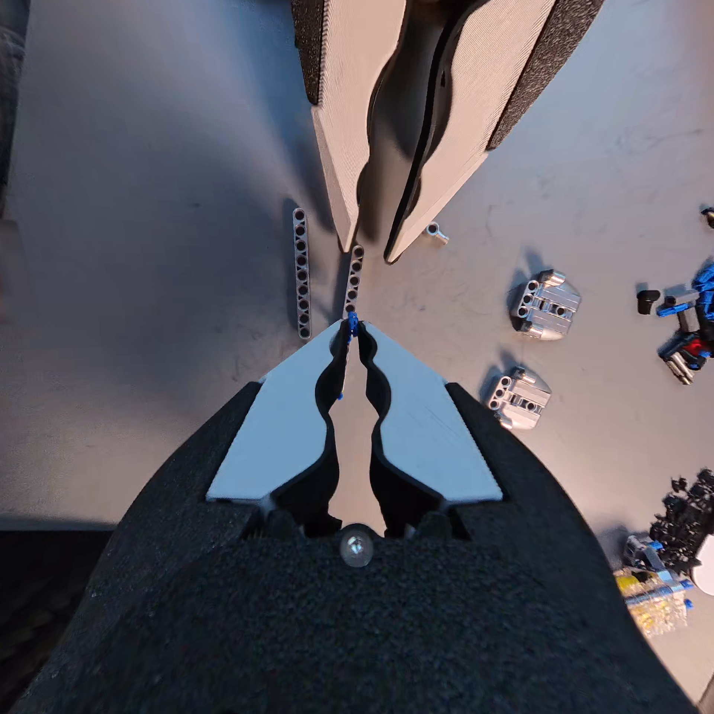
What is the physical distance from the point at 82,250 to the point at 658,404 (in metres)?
0.377

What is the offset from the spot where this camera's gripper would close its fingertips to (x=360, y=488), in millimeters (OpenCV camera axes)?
(2, 103, 50)

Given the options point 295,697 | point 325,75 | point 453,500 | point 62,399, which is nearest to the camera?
point 295,697

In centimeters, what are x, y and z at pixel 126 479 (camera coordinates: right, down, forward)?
(-14.4, 7.7, 18.7)

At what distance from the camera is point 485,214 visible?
180mm

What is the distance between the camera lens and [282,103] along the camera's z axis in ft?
0.528

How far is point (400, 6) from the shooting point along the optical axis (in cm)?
9.1

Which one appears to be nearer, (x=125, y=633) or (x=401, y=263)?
(x=125, y=633)

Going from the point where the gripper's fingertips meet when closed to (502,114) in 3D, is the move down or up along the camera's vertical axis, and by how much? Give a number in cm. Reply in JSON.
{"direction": "up", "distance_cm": 7.4}

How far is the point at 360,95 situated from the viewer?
0.349ft

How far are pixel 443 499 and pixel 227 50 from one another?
22.6 cm

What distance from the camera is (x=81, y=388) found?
175mm

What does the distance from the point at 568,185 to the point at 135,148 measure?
0.806ft

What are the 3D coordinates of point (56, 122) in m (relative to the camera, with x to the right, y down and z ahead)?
(-0.153, -0.119, 0.153)

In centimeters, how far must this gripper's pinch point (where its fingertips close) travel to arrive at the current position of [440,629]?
12.3

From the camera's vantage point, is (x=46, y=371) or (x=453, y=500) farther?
(x=46, y=371)

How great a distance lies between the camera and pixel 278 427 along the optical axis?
80mm

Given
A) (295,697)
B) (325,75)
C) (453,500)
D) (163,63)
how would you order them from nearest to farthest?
1. (295,697)
2. (453,500)
3. (325,75)
4. (163,63)

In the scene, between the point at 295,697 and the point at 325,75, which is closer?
the point at 295,697

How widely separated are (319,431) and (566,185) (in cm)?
21.1

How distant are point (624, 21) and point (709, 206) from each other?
0.121 metres

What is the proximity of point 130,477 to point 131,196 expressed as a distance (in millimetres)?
164

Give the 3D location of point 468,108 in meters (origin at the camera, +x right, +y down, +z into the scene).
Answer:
(0.040, -0.090, 0.108)

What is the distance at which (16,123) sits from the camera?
0.151 m

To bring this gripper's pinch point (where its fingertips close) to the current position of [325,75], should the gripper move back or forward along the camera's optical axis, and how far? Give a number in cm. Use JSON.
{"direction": "back", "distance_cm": 5.0}

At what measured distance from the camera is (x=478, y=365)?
195mm

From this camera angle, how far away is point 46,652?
0.589 feet
